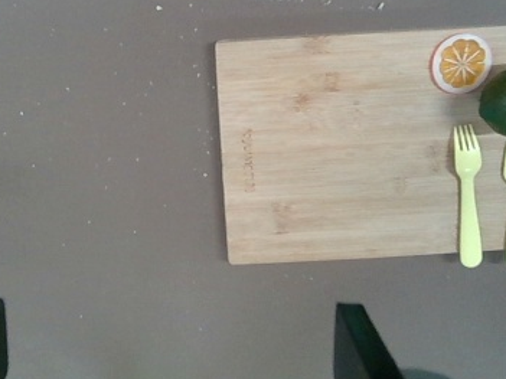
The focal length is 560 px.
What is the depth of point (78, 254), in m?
0.611
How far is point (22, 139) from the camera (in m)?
0.575
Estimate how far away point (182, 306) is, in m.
0.625
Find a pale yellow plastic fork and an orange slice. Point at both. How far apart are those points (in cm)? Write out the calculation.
Pale yellow plastic fork: at (466, 143), depth: about 54.3 cm
Orange slice: at (460, 67), depth: about 52.7 cm
Gap in the image plane: about 7.5 cm
Depth gap = 54.3 - 52.7 = 1.6 cm
Distance = sqrt(gap in the image plane^2 + depth gap^2) = sqrt(7.5^2 + 1.6^2) = 7.7 cm
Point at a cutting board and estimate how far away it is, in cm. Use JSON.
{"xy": [335, 124], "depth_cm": 54.7}
